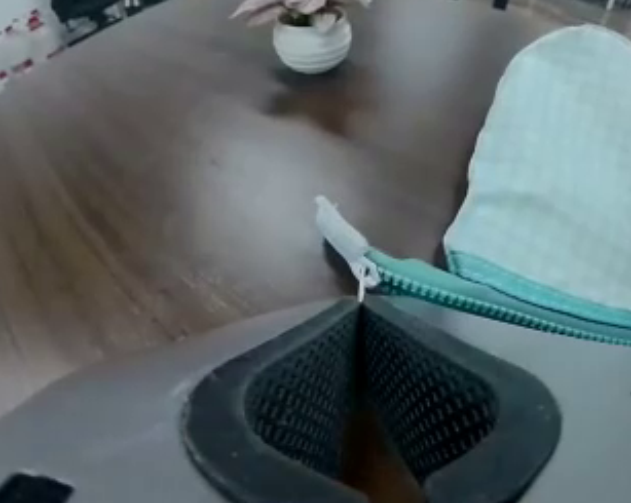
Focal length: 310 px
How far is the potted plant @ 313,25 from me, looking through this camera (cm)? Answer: 17.6 centimeters.
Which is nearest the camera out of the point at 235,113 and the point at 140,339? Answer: The point at 140,339.
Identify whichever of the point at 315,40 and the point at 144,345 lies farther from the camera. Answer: The point at 315,40.
